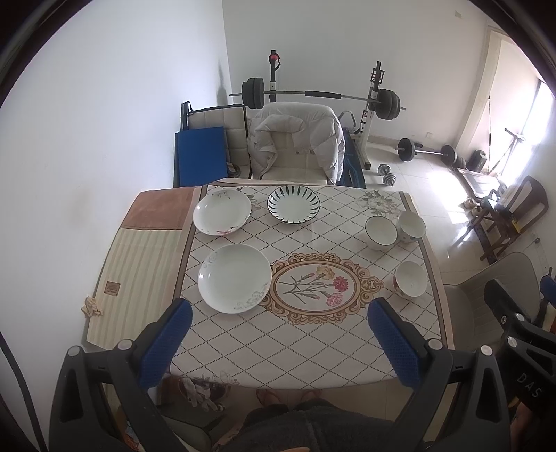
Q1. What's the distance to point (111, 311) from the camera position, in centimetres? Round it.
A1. Estimated at 51 centimetres.

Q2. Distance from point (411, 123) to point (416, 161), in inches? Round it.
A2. roughly 19 inches

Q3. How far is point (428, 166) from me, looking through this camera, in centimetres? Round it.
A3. Looks like 207 centimetres.

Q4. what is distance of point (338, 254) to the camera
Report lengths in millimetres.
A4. I'd estimate 621 millimetres.

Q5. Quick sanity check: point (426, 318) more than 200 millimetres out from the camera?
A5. yes

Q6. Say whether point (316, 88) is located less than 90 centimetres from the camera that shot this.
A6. no

